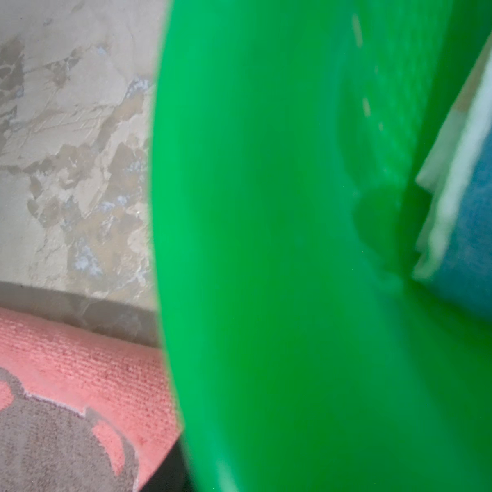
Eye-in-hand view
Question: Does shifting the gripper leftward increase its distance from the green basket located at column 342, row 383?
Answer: Yes

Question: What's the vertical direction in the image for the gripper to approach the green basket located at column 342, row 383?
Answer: Up

